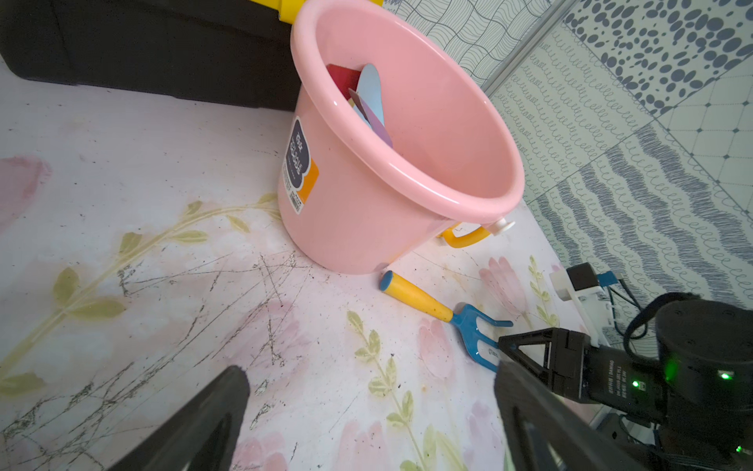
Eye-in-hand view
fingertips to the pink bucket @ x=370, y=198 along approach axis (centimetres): 11.0
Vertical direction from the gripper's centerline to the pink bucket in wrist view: up
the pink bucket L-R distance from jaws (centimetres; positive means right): -0.1
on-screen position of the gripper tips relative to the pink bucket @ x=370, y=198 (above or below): below
